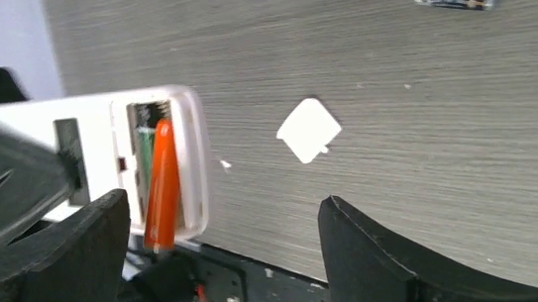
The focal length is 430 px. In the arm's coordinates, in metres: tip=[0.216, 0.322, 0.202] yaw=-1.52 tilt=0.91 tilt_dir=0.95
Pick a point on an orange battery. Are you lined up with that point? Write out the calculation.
Orange battery: pixel (163, 189)
Spot straight below the gripper: (223, 205)
Offset right in the image ≈ -0.012 m
Offset up in the image ≈ 0.008 m
Image right, in the arm's axes = (cos(yaw), sin(yaw)) = (cos(-1.52), sin(-1.52)) = (0.051, -0.999)
Image up, in the arm's axes = (-sin(yaw), cos(yaw)) = (0.999, 0.051)
Move = offset right * image right + offset up * image up = -0.012 * (0.051, -0.999) + 0.008 * (0.999, 0.051) = (0.007, 0.012) m
New position = tip + move = (0.216, 0.322) + (0.007, 0.012) = (0.223, 0.334) m
Distance to move = sqrt(0.007^2 + 0.012^2) = 0.014 m
Lined up (within 0.02 m)? 0.014 < 0.02, so yes
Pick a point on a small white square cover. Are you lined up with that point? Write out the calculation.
Small white square cover: pixel (309, 128)
Spot straight below the gripper: (223, 205)
Offset right in the image ≈ -0.092 m, ignoring height (the point only appears right of the landing spot because of the viewpoint)
Offset up in the image ≈ -0.031 m, ignoring height (the point only appears above the landing spot because of the viewpoint)
Image right, in the arm's axes = (cos(yaw), sin(yaw)) = (cos(-1.52), sin(-1.52)) = (0.051, -0.999)
Image up, in the arm's axes = (-sin(yaw), cos(yaw)) = (0.999, 0.051)
Move = offset right * image right + offset up * image up = -0.092 * (0.051, -0.999) + (-0.031) * (0.999, 0.051) = (-0.036, 0.090) m
New position = tip + move = (0.216, 0.322) + (-0.036, 0.090) = (0.180, 0.412) m
Distance to move = sqrt((-0.036)^2 + 0.090^2) = 0.097 m
Lined up (within 0.02 m)? 0.097 >= 0.02, so no
